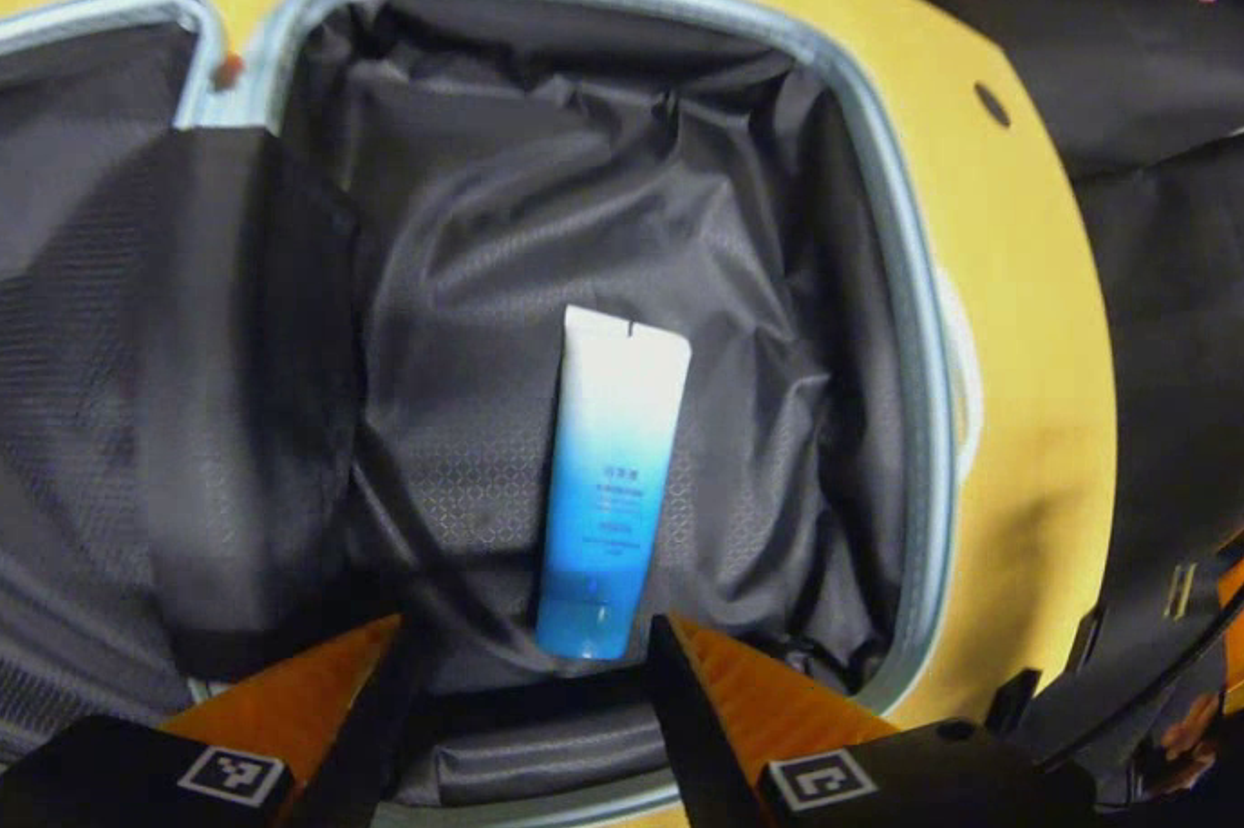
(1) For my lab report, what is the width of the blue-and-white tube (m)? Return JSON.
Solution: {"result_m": 0.038}
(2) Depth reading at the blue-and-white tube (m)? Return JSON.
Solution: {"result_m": 0.180}
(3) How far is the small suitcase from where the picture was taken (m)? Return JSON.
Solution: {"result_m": 0.158}
